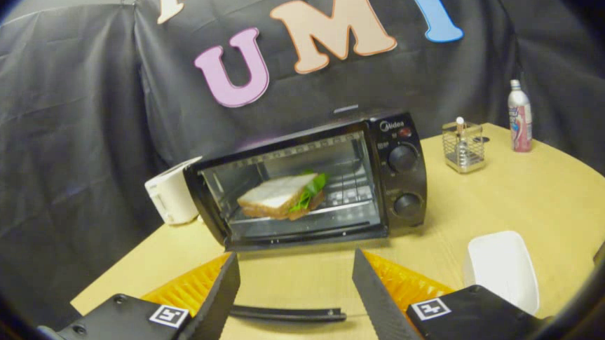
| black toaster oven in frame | YES. |
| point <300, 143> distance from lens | 11.6 inches. |
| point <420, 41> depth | 22.6 inches. |
